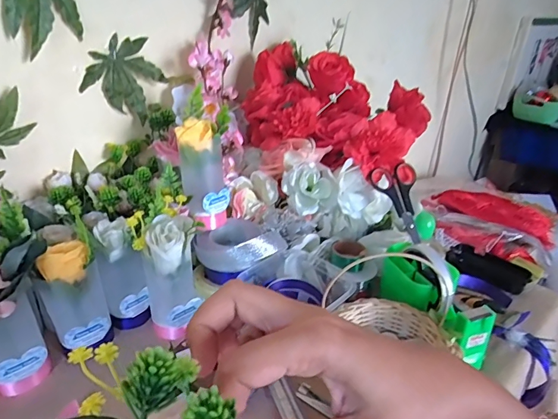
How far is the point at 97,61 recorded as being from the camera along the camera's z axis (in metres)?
0.514

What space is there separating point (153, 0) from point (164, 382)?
20.67 inches

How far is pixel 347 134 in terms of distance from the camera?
57.9 cm

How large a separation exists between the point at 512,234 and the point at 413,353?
87.8 cm

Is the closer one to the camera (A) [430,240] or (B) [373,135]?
(B) [373,135]

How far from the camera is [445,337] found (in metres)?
0.420

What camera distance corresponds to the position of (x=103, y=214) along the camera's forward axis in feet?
1.587

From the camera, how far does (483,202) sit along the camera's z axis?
1.058 metres

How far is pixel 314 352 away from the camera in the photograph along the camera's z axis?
17.7cm

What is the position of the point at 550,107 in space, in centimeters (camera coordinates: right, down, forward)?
(93.9, -35.3, 143.1)

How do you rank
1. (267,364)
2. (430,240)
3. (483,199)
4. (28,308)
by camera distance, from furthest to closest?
(483,199)
(430,240)
(28,308)
(267,364)

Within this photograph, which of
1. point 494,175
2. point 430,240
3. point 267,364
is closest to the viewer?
point 267,364

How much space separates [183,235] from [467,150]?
1098 mm

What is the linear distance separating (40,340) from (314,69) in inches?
18.90

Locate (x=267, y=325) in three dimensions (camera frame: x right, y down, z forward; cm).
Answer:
(-0.6, 5.5, 19.8)

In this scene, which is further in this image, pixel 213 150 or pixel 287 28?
pixel 287 28

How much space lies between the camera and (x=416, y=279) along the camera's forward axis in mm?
482

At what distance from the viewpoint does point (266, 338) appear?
7.08 inches

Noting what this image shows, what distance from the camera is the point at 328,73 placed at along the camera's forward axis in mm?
587

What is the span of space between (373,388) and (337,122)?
45.0cm

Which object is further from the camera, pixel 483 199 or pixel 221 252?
pixel 483 199

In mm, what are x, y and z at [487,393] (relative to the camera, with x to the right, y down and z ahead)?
(108, 95, 215)
